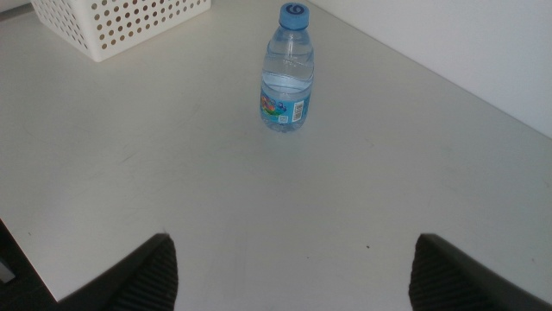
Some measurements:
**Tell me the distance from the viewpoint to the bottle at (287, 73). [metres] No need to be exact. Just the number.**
0.45

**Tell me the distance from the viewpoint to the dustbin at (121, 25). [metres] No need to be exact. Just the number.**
0.57

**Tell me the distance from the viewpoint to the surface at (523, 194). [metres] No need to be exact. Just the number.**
0.48

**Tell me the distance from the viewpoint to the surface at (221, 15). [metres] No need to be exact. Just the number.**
0.70

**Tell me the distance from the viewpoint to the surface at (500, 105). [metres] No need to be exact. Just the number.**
0.58

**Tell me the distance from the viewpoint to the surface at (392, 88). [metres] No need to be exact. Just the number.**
0.61

